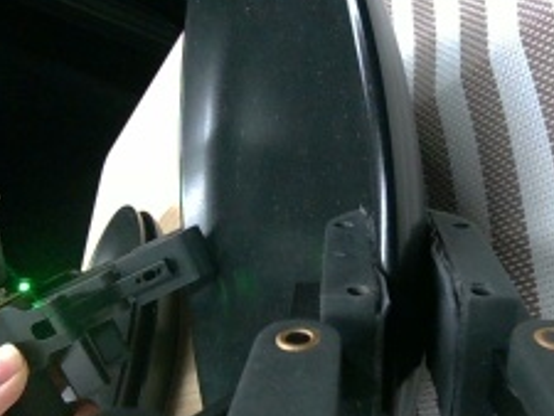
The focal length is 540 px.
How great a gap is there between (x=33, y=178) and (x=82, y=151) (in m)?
0.16

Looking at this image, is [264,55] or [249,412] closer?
[249,412]

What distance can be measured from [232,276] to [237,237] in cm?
1.9

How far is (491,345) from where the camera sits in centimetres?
7.2

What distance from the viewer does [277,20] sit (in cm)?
20.4

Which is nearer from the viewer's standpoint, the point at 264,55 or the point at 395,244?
the point at 395,244

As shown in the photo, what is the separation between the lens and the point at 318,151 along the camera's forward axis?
178 mm

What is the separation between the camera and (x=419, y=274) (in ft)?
0.29

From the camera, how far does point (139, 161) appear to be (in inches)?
23.13

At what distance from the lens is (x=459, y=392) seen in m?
0.07

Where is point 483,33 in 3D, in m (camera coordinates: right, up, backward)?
(0.066, 0.056, -0.164)

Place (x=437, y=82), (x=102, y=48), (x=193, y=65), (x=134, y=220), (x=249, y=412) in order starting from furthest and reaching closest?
1. (x=102, y=48)
2. (x=134, y=220)
3. (x=193, y=65)
4. (x=437, y=82)
5. (x=249, y=412)

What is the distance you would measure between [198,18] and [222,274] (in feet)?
0.41

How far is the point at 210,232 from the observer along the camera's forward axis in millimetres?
276

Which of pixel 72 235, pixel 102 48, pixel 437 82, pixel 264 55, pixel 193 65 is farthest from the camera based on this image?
pixel 102 48

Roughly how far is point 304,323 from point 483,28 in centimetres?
13.2

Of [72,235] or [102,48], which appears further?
[102,48]

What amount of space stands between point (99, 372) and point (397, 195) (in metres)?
0.21

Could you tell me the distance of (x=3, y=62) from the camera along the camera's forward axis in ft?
5.11

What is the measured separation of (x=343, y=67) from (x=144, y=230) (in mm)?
241

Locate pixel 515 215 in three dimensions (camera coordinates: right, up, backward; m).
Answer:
(0.064, -0.002, -0.136)

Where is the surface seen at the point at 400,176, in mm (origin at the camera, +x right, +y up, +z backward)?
(21, 5, -88)

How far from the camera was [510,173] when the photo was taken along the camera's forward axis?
0.461ft
